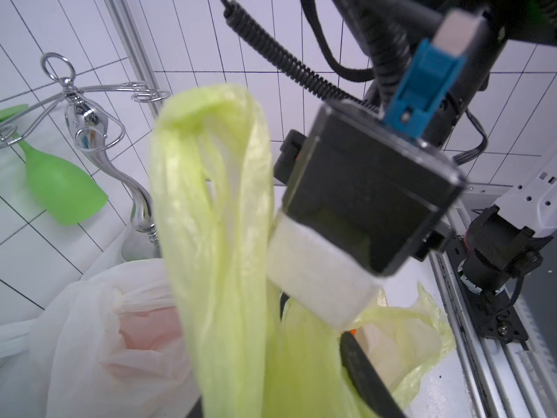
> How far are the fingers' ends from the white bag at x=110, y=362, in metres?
roughly 0.298 m
